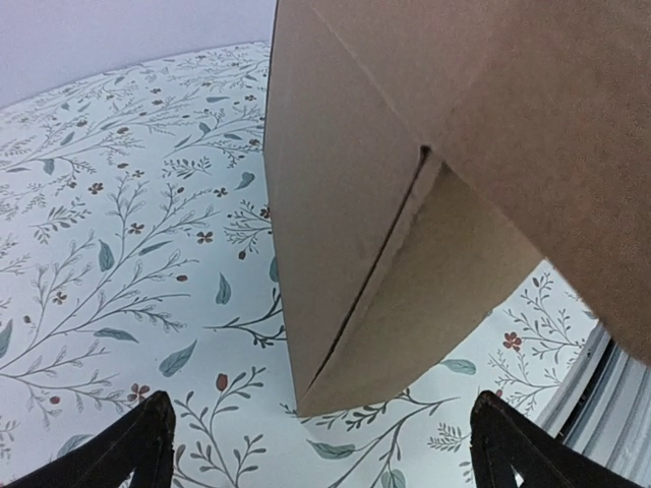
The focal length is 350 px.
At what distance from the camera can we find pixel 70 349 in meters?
0.19

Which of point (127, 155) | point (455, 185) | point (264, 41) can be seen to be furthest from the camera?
point (264, 41)

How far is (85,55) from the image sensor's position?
425mm

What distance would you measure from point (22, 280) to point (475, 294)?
1.032ft

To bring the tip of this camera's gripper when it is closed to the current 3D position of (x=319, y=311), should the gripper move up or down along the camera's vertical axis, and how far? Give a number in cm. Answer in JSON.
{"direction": "up", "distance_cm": 2.3}

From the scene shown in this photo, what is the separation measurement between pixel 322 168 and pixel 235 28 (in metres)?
0.59

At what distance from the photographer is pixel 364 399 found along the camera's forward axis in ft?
0.59

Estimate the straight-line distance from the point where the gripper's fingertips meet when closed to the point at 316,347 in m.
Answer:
0.05

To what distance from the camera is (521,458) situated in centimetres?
6.3

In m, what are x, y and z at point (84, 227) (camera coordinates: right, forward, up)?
(-0.208, 0.255, 0.010)

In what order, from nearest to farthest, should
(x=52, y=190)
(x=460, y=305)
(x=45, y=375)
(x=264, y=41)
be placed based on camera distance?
(x=460, y=305)
(x=45, y=375)
(x=52, y=190)
(x=264, y=41)

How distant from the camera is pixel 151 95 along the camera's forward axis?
41.7 cm

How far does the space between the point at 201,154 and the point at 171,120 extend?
0.288 ft

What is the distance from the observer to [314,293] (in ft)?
0.49

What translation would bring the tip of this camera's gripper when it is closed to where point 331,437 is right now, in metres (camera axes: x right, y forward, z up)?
(0.005, 0.089, -0.065)

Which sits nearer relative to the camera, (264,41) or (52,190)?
(52,190)

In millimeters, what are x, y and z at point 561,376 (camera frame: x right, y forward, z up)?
(196, 221, -113)

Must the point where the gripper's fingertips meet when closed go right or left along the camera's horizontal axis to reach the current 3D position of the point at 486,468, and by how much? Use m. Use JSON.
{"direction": "right", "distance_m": 0.048}

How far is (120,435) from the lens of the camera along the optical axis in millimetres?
64

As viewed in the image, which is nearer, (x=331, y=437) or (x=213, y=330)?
(x=331, y=437)

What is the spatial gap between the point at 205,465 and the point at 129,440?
12.4 cm

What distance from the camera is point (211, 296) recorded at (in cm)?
23.5

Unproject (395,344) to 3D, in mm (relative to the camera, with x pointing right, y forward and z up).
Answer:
(27, 123, -39)

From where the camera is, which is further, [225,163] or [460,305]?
[225,163]

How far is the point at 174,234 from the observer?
26.6 centimetres

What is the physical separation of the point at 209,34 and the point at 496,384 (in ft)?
2.19

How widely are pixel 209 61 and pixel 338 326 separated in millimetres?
551
